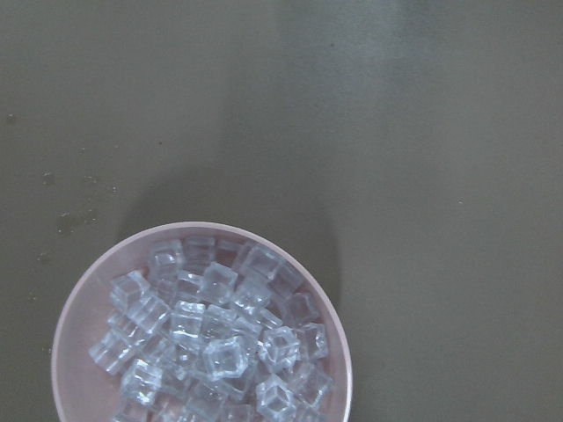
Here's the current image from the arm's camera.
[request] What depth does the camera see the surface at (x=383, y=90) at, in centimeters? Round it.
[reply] approx. 35cm
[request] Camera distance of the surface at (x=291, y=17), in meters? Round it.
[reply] approx. 0.36m
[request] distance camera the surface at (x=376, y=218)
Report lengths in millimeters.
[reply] approx. 349mm
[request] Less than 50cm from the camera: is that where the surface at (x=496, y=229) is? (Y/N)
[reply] Y
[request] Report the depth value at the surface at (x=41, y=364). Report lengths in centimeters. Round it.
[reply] approx. 38cm
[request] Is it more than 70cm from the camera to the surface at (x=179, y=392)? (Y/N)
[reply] N
